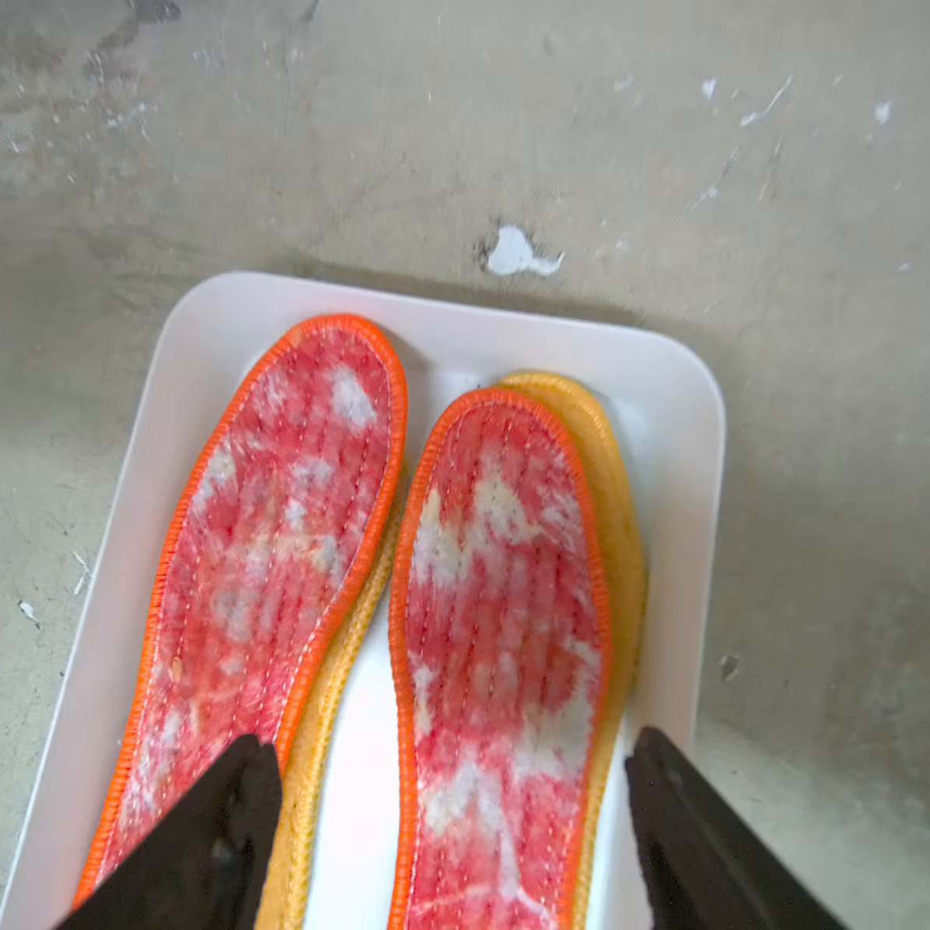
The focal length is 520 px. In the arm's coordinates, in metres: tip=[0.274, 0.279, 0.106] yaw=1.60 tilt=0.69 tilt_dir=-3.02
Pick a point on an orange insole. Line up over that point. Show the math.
Orange insole: pixel (285, 505)
Where the gripper would land: (465, 688)
Gap right in the picture ≈ -0.062 m
Gap up in the picture ≈ 0.055 m
Picture right, in the arm's axes = (cos(yaw), sin(yaw)) = (cos(1.60), sin(1.60)) = (-0.029, 1.000)
Picture up, in the arm's axes = (-sin(yaw), cos(yaw)) = (-1.000, -0.029)
Move = gap right * picture right + gap up * picture up = -0.062 * (-0.029, 1.000) + 0.055 * (-1.000, -0.029) = (-0.053, -0.064) m
New position = tip + move = (0.274, 0.279) + (-0.053, -0.064) = (0.221, 0.215) m
Length of the move = sqrt((-0.053)^2 + (-0.064)^2) = 0.083 m
Already lined up (within 0.02 m)? 0.083 >= 0.02, so no
